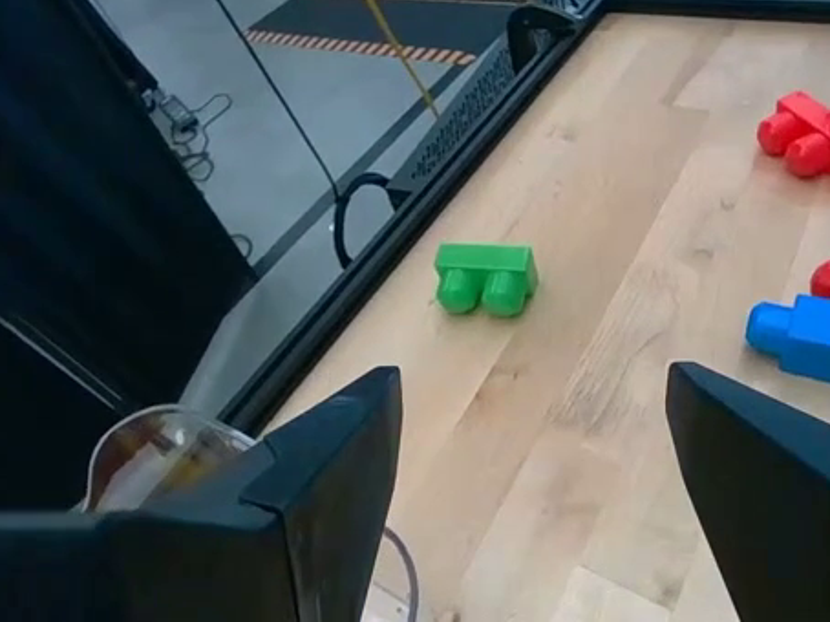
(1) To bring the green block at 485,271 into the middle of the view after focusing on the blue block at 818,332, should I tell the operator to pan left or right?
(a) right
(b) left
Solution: (b)
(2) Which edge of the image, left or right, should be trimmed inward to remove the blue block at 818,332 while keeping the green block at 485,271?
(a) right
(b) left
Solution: (a)
